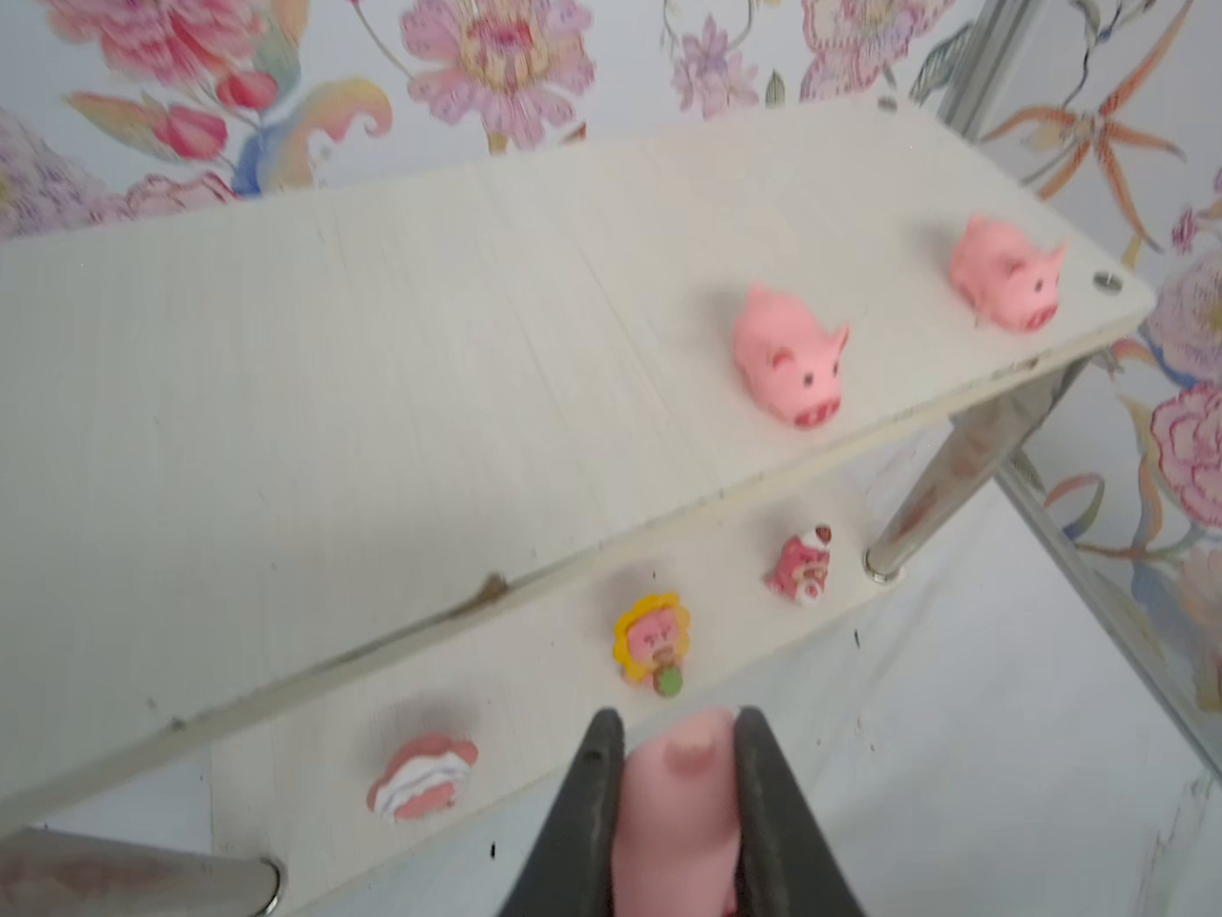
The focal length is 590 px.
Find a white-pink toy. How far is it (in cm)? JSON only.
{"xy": [423, 775], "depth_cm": 32.5}
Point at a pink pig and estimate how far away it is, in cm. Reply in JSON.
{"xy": [672, 815], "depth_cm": 8.3}
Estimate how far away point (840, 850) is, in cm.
43.0
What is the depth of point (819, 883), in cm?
6.2
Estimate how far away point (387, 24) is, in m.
0.433
